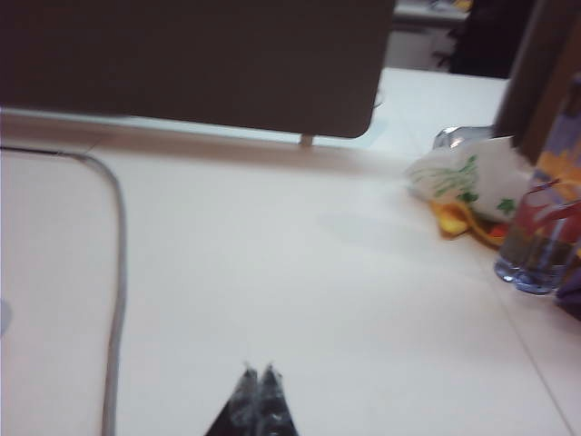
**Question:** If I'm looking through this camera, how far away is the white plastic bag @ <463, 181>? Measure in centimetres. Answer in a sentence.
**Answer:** The camera sees the white plastic bag @ <463, 181> at a depth of 47.2 centimetres.

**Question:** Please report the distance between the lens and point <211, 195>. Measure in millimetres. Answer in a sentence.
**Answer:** The estimated depth of point <211, 195> from the camera is 525 millimetres.

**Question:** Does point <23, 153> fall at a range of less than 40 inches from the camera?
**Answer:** yes

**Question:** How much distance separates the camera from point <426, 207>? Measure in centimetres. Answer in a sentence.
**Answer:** From the lens, point <426, 207> is about 52.4 centimetres away.

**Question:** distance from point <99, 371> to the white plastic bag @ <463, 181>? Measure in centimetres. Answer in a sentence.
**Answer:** A string stretched from point <99, 371> to the white plastic bag @ <463, 181> would measure 40.5 centimetres.

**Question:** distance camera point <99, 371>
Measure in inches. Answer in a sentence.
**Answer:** Looking through the camera, point <99, 371> is about 11.7 inches away.

